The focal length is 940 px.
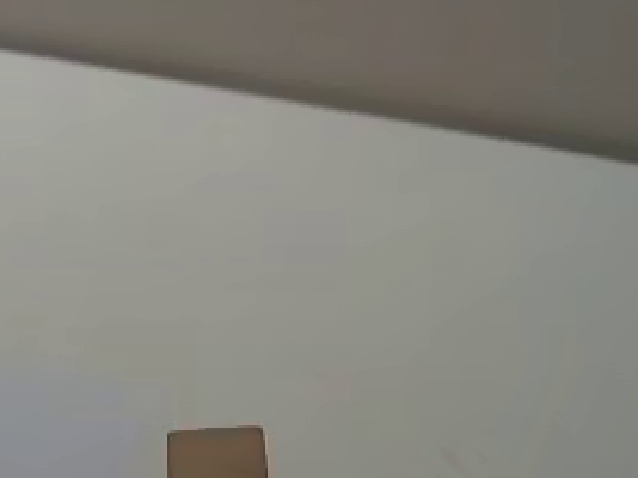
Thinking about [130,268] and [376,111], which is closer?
[130,268]

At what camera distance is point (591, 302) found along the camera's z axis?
321 millimetres

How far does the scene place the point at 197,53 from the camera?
40.3 centimetres

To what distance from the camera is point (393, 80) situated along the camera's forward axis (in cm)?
39.2

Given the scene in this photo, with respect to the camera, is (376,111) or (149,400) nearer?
(149,400)

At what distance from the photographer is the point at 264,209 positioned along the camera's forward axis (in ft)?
1.11

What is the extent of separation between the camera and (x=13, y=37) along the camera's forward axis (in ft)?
1.37

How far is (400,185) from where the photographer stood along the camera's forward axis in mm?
360

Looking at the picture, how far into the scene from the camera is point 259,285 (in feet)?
1.02

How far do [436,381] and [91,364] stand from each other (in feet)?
0.34

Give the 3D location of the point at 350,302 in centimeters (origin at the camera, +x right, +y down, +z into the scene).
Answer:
(0.9, 2.1, 30.8)

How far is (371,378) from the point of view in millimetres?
284

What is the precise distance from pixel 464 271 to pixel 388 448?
8.3 cm

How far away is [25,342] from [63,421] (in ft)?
0.11

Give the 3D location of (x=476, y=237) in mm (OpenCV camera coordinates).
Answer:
(54, 0, 340)

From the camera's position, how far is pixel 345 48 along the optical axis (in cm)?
38.9

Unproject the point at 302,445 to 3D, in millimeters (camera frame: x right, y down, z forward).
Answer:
(-5, 58, 261)

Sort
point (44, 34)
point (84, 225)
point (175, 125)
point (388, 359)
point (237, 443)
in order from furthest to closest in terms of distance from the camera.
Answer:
point (44, 34) → point (175, 125) → point (84, 225) → point (388, 359) → point (237, 443)

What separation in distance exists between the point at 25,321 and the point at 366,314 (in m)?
0.11

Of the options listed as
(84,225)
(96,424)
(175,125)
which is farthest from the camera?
(175,125)

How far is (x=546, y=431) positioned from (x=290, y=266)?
98 millimetres

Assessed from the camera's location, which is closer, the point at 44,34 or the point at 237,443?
the point at 237,443

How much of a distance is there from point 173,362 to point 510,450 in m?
0.10
